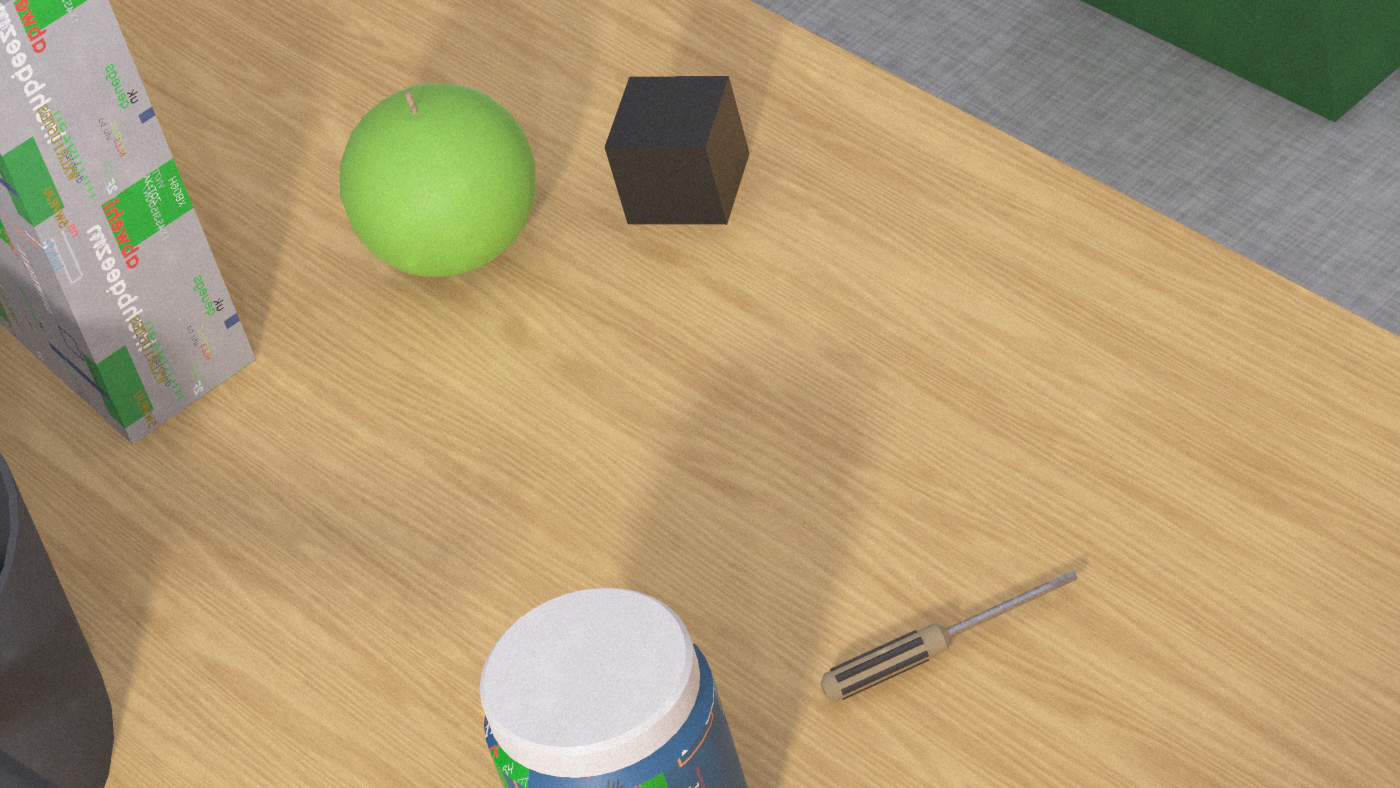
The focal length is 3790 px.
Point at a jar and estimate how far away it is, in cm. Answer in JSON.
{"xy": [605, 699], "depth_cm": 122.2}
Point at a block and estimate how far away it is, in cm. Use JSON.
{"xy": [677, 150], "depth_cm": 149.8}
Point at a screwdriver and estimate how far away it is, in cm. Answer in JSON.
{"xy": [916, 647], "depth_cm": 133.0}
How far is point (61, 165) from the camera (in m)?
1.42
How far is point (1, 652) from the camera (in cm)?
129.7
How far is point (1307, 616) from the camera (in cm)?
131.6
